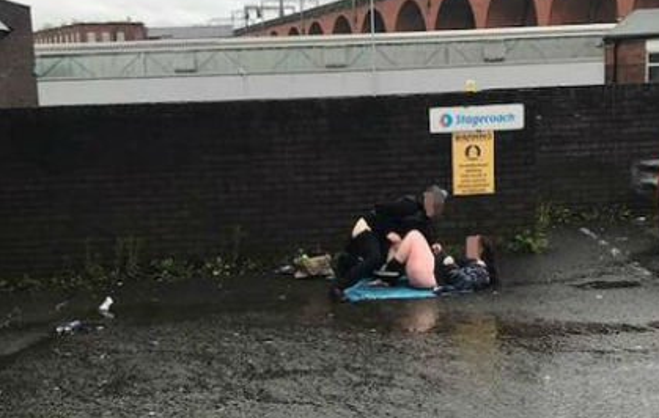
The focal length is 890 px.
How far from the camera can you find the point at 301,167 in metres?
9.26

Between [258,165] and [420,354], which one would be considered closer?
[420,354]

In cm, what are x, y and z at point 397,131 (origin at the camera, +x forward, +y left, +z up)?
(927, -70, 81)

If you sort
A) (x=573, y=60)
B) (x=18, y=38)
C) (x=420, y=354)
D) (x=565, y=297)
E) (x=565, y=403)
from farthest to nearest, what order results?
1. (x=573, y=60)
2. (x=18, y=38)
3. (x=565, y=297)
4. (x=420, y=354)
5. (x=565, y=403)

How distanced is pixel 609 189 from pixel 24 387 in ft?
25.9

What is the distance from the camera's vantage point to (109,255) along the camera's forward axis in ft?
30.1

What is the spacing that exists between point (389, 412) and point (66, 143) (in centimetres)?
539

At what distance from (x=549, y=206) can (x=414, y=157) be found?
274cm

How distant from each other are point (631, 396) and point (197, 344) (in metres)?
3.10

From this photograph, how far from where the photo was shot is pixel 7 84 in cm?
2143

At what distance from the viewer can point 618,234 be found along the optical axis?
10.2 m

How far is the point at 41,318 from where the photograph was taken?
7732 mm

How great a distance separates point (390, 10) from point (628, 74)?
186 ft

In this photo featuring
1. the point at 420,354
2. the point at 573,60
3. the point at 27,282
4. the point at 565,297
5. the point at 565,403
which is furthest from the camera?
the point at 573,60

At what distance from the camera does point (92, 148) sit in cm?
911

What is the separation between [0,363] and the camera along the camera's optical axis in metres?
6.41

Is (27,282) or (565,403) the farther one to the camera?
(27,282)

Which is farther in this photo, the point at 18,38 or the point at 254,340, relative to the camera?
the point at 18,38

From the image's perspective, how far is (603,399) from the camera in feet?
16.4

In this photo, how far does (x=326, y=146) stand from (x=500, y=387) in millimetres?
4433

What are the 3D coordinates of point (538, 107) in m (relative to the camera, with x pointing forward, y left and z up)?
(11.23, -2.65, 1.28)

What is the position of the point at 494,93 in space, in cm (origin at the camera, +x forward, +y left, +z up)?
(928, -173, 121)

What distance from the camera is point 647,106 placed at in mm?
11197
